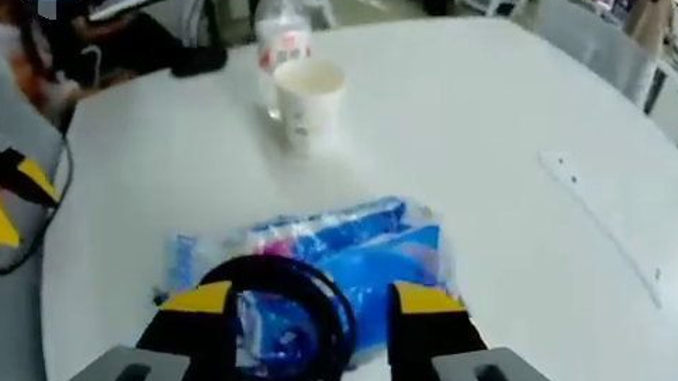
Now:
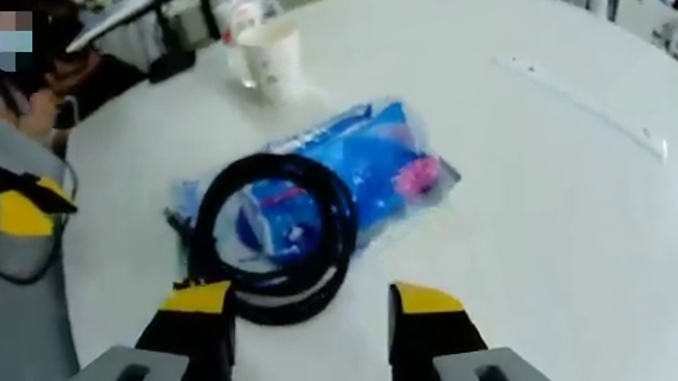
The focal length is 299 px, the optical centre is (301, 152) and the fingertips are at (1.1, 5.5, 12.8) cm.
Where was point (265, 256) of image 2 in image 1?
[252, 355]
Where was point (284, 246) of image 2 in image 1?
[274, 350]
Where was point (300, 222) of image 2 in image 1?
[295, 327]
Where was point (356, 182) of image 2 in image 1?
[363, 298]
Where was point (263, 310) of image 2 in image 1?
out of view
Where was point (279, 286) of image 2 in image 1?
out of view
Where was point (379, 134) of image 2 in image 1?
[403, 252]
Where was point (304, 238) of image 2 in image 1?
[296, 345]
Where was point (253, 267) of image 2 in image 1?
[241, 359]
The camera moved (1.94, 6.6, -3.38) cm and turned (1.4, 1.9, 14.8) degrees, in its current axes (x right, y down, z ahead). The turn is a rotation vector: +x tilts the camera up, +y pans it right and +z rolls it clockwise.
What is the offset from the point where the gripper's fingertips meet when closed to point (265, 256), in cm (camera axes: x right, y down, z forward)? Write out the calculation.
Match in image 1: (252, 355)
Lens distortion: too large to triangulate
Depth by eye ~ 19.2 cm
Right of the camera ~ -2.5 cm
Down from the camera ~ 7.0 cm
Offset = (right, down, depth) - fingertips = (-2.5, 7.0, 19.2) - (1.1, 5.5, 12.8) = (-3.6, 1.5, 6.4) cm
Would closing now pinch that exact spot? no
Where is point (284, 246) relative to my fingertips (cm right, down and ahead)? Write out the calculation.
Match in image 1: (274, 350)
Lens distortion: too large to triangulate
Depth by eye ~ 18.7 cm
Right of the camera ~ -1.1 cm
Down from the camera ~ 6.1 cm
Offset = (right, down, depth) - fingertips = (-1.1, 6.1, 18.7) - (1.1, 5.5, 12.8) = (-2.2, 0.6, 5.9) cm
Would closing now pinch that exact spot? no
